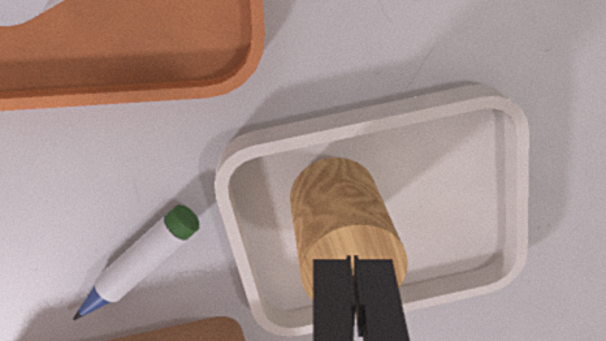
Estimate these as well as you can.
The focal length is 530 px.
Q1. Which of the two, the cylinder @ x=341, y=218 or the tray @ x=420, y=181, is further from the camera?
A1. The tray.

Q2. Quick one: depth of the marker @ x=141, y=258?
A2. 26.0 centimetres.

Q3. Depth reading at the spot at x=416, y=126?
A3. 25.6 centimetres.

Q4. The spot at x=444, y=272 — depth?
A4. 29.9 centimetres.

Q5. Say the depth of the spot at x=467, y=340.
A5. 33.0 centimetres.

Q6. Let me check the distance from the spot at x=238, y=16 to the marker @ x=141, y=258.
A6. 12.4 centimetres.

